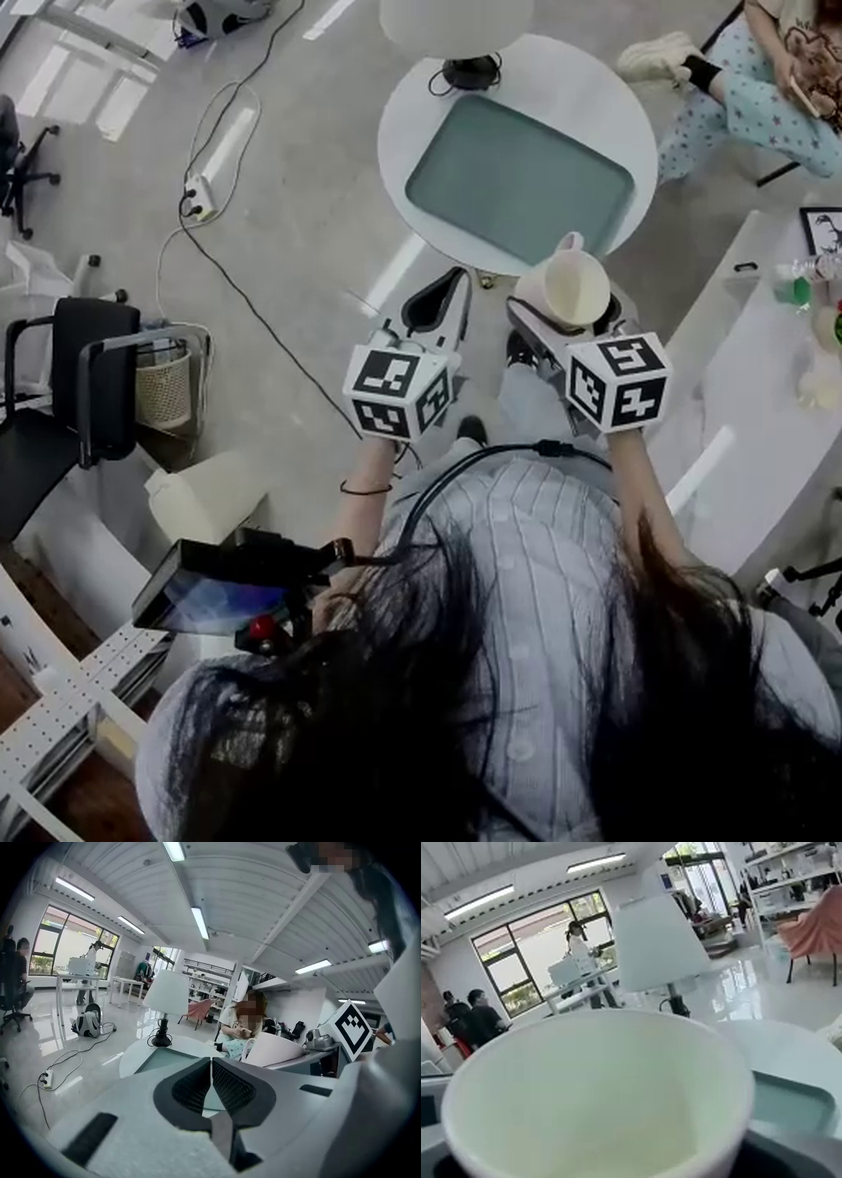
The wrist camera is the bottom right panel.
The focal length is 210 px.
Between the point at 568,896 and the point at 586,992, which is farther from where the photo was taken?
the point at 568,896

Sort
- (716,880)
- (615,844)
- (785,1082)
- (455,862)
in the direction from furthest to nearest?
(716,880) → (615,844) → (455,862) → (785,1082)

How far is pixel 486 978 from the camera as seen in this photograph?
3877mm

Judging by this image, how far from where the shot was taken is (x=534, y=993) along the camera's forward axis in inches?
171.61

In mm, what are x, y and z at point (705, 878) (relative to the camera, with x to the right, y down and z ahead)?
(1838, -3141, 4627)

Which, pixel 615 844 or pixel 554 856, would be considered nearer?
pixel 554 856

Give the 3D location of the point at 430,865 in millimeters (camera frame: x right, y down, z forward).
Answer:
(-2329, -1780, 1596)

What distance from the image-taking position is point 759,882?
107.63 inches

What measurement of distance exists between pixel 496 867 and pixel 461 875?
524mm

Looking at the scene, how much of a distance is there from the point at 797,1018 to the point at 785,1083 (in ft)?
5.09

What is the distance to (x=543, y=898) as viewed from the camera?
409.8cm

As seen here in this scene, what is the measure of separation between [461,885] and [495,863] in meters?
0.58

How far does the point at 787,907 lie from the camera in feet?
8.08

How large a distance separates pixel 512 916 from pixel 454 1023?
9.680 feet

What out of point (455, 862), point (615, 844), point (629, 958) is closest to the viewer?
point (629, 958)

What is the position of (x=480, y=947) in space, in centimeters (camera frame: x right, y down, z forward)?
(-314.3, -136.5, 376.4)

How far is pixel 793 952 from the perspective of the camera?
1791mm

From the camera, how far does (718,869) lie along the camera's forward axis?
4.59m

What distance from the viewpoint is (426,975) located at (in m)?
3.13

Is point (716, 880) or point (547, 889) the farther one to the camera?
point (716, 880)

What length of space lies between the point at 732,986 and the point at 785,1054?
233.5cm

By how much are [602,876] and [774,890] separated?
11.747ft

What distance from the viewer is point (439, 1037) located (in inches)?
89.27
